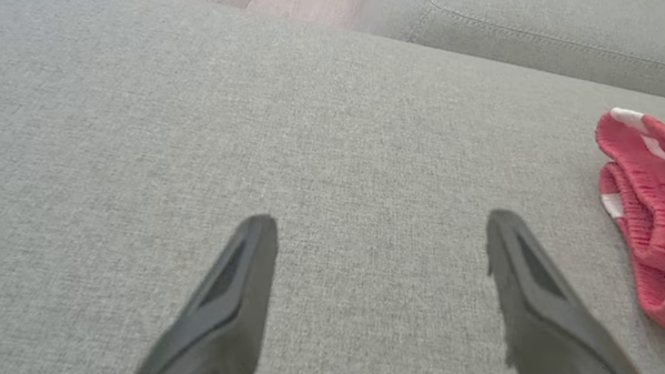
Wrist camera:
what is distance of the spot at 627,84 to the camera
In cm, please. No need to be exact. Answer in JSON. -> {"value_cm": 60}
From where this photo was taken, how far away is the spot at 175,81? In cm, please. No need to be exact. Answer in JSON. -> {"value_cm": 30}
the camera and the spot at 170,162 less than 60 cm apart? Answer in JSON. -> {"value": true}
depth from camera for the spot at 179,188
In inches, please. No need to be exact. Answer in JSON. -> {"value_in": 9}
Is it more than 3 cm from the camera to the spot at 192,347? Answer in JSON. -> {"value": true}
